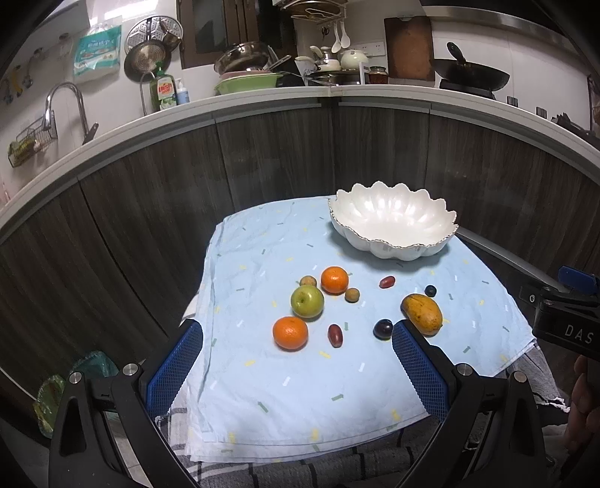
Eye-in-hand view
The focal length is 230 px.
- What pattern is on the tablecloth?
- small scattered colored dashes
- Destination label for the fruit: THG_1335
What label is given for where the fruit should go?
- THG_1335
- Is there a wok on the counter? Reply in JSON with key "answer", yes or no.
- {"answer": "yes"}
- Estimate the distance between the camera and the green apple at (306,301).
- 31.4 cm
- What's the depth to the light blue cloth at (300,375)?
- 26.0 cm
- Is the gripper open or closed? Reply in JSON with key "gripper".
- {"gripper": "open"}
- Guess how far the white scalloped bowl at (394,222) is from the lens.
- 52.1 cm
